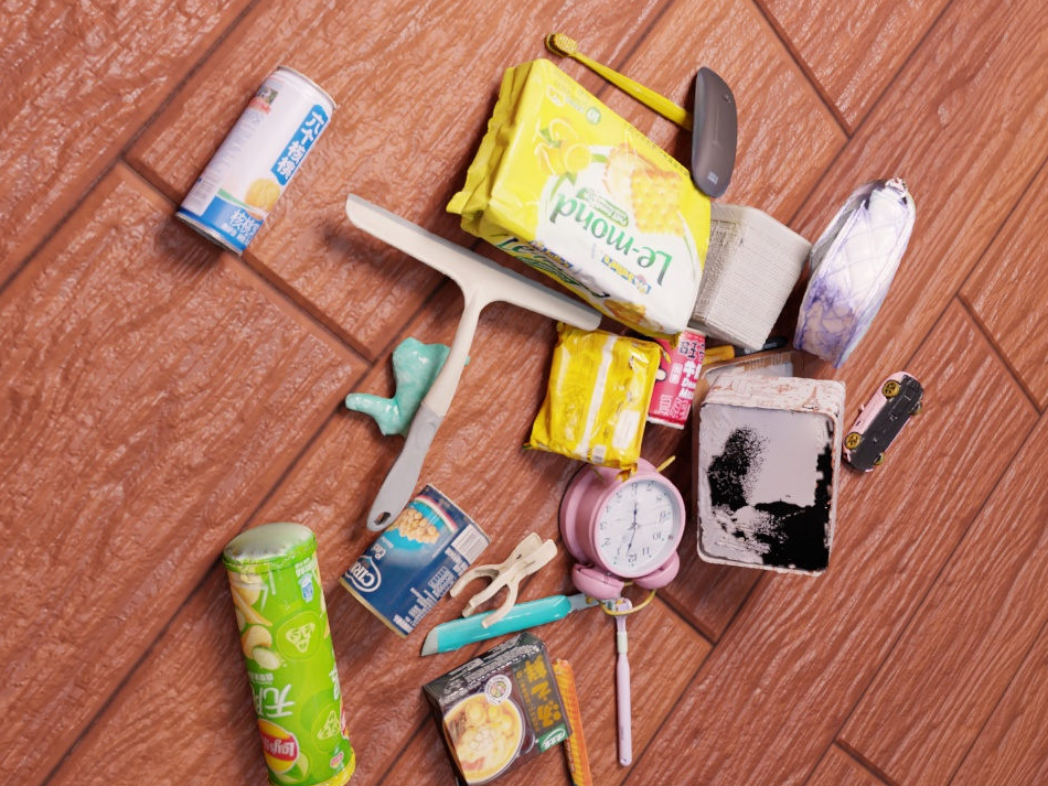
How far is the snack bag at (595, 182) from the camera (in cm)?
86.2
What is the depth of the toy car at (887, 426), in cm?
114.3
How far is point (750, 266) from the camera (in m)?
0.920
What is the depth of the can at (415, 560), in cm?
85.4
